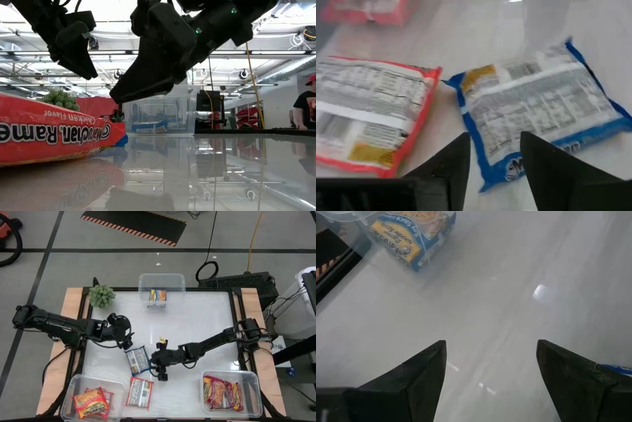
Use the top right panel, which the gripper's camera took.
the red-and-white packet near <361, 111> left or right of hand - left
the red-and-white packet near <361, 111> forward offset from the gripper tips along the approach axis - 5.2 cm
